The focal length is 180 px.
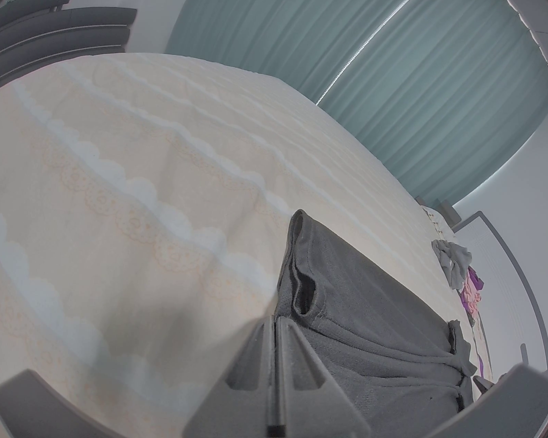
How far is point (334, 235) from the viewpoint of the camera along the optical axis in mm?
168

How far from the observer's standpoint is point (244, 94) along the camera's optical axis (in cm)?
33.3

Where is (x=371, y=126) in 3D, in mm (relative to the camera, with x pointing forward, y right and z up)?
(1292, 805, 783)

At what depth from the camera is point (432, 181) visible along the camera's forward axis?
1.358 metres

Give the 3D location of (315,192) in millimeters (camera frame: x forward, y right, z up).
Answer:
(219, 51, 33)

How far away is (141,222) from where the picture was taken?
0.086 meters

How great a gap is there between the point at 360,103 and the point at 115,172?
1.647 metres

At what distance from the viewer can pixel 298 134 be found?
13.25 inches

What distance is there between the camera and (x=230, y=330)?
0.078 meters

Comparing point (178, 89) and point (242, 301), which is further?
point (178, 89)

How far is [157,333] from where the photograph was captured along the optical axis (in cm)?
6.0

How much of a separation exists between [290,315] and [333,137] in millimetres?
584

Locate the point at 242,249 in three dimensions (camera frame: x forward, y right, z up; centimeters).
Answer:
(11.3, -2.1, -2.0)

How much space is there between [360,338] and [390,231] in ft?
0.862

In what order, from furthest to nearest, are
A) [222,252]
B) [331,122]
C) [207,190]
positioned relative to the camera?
[331,122], [207,190], [222,252]

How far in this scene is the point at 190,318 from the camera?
7.2cm

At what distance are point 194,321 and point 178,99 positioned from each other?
243 mm

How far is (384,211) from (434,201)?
180.6 centimetres

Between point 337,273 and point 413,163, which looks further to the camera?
point 413,163

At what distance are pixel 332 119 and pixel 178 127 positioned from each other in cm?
110.3

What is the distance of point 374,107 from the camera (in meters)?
1.195

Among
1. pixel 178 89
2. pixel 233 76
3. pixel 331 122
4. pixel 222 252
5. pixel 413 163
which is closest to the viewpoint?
pixel 222 252

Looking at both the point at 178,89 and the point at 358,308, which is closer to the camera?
the point at 358,308
